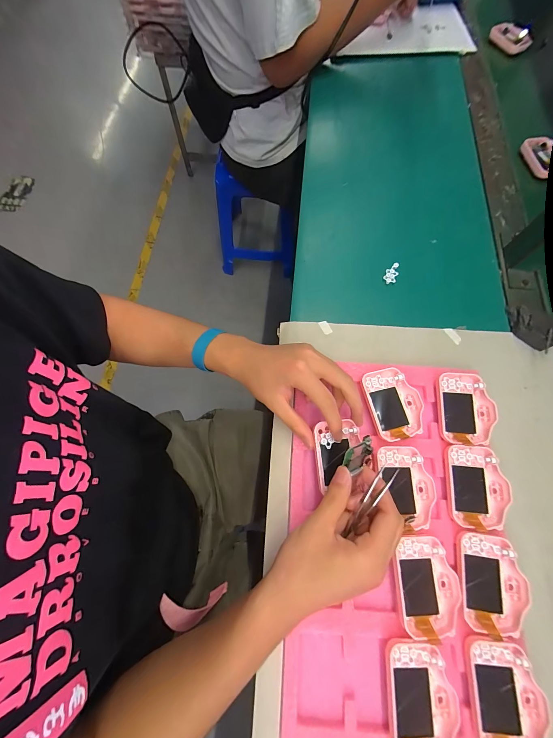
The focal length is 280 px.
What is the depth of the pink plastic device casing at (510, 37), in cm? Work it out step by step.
Edges: (488, 39), (532, 39)
Real span ≈ 9.8 cm
Apparent span = 532 − 488 = 44 px
Distance = focal length × real span ÷ apparent span = 280 × 9.8 ÷ 44 = 62.4 cm
